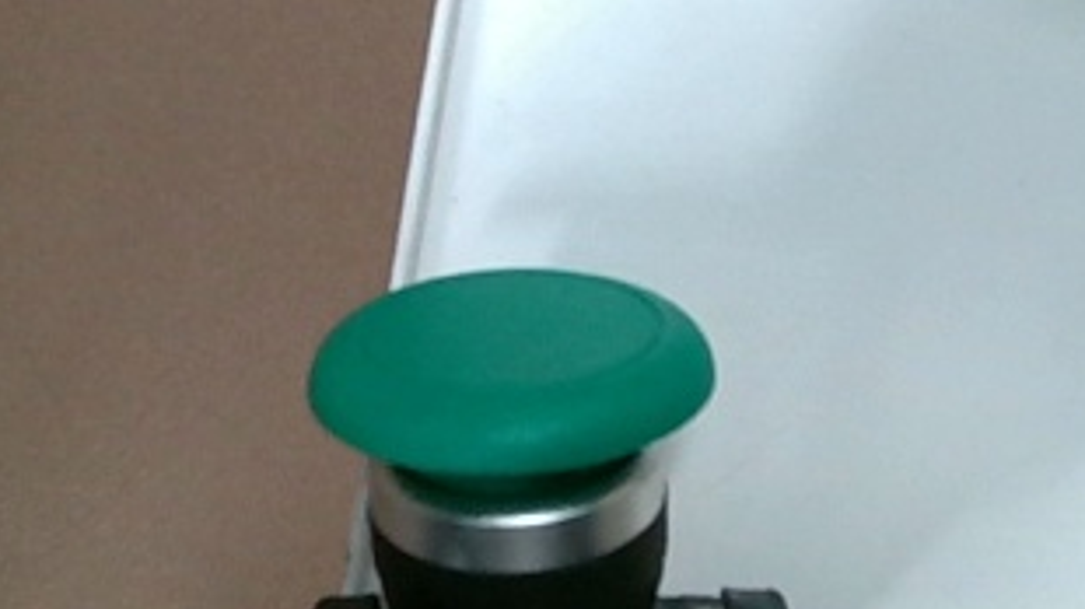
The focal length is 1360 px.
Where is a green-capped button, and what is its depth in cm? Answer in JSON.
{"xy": [491, 372], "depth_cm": 12.5}
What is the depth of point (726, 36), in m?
0.19
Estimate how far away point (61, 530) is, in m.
0.25
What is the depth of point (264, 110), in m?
0.25
